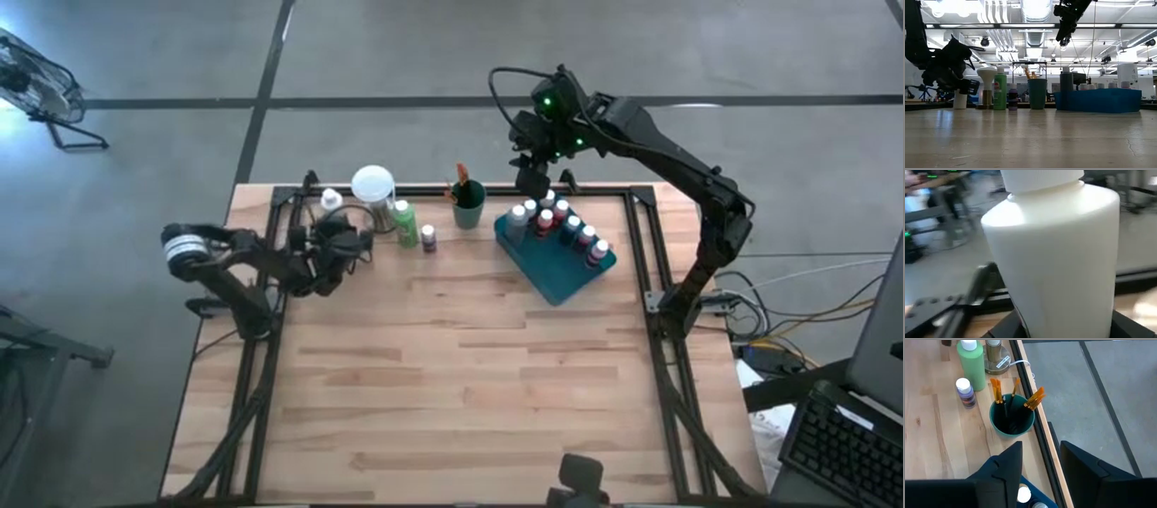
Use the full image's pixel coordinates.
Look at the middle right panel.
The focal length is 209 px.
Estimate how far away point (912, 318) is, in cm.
22.7
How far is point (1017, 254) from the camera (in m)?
0.07
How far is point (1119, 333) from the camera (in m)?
0.08
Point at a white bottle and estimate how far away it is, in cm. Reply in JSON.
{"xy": [1053, 258], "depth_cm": 6.3}
